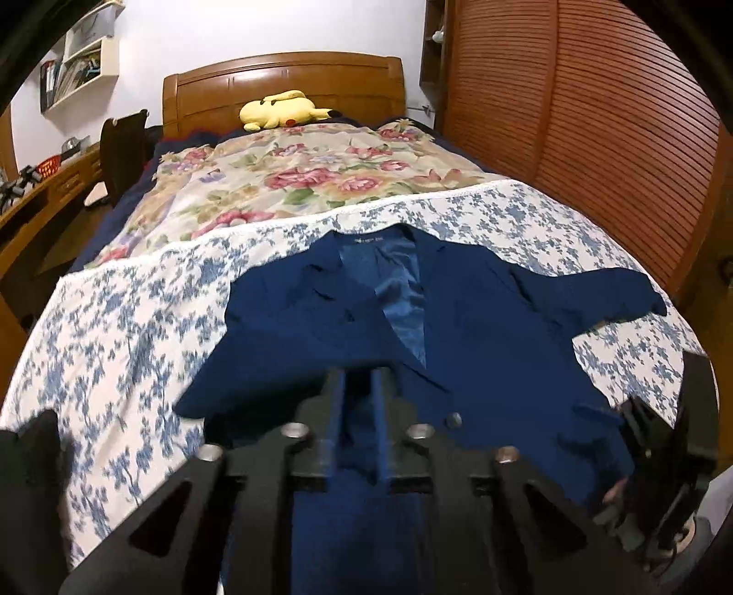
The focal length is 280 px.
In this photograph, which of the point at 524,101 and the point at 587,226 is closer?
the point at 587,226

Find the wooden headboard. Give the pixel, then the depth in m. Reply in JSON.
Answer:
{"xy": [285, 78], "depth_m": 1.133}

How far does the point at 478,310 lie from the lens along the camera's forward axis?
362 mm

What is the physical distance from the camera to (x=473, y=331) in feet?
1.106

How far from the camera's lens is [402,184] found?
27.23 inches

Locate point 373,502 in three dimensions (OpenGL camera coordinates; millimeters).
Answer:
(11, -154, -186)

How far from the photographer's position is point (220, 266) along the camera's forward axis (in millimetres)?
420

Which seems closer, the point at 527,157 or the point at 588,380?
the point at 588,380

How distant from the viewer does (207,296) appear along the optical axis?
368 millimetres

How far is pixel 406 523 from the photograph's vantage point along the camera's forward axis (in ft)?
0.549

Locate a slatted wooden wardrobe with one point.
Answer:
(595, 115)

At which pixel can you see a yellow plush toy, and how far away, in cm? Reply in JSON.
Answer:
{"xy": [279, 109], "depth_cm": 110.4}

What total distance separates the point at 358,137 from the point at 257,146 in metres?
0.446

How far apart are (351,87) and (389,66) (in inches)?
12.25

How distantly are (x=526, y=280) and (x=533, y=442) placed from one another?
0.265 metres

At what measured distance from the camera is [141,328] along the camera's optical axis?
12.37 inches

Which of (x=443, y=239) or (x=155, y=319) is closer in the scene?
(x=155, y=319)

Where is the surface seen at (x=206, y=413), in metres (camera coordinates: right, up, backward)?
(-0.147, -0.102, -0.230)

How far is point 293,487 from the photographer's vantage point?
0.202ft

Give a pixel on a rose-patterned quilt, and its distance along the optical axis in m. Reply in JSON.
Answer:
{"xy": [298, 183], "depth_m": 0.695}

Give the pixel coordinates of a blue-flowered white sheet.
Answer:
(114, 328)

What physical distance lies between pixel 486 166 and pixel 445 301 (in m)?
0.941
